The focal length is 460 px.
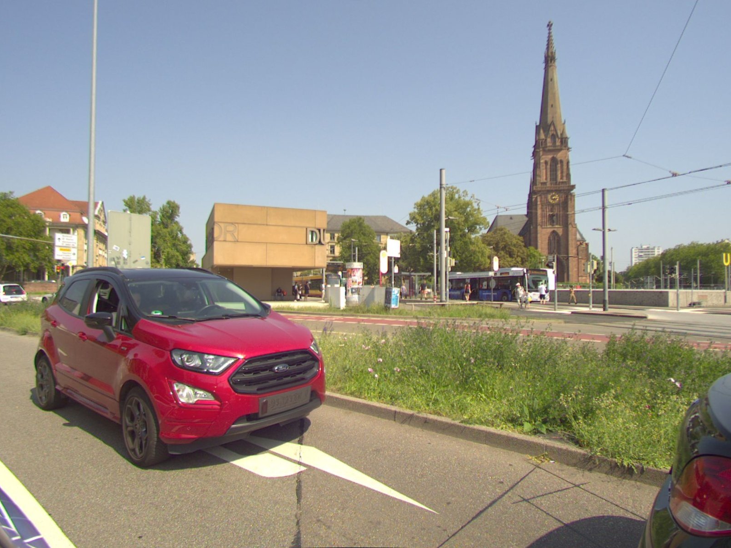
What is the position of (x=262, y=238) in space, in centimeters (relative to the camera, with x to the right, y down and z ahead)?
(-829, -277, 3626)

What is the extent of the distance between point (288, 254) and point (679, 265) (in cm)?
2921

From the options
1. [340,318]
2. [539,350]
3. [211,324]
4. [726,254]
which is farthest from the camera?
[726,254]

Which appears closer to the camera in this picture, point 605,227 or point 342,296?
point 342,296

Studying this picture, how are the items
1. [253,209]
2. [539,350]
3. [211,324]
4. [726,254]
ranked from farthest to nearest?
[726,254] > [253,209] > [539,350] > [211,324]

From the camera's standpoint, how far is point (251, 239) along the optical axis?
35.9m

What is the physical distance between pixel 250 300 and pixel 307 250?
32.9m

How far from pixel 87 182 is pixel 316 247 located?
24785mm

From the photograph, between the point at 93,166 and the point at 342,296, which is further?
the point at 342,296

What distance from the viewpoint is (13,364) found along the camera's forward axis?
8245mm

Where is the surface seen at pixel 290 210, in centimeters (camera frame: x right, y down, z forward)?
(-615, -508, 3718)

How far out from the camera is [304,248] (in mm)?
37560

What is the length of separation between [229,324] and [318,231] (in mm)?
34650

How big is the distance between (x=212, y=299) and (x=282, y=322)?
179 centimetres

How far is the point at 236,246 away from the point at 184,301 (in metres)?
31.3

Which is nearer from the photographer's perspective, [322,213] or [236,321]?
[236,321]

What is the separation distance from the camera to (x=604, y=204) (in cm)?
2743

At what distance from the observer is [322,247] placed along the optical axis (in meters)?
38.1

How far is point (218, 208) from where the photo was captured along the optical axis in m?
35.0

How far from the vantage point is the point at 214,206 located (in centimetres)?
3492

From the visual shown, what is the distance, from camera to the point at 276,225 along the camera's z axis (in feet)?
121

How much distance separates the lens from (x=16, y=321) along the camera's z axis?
1377 centimetres

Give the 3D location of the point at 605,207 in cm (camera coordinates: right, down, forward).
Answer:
(1425, -384, 2741)
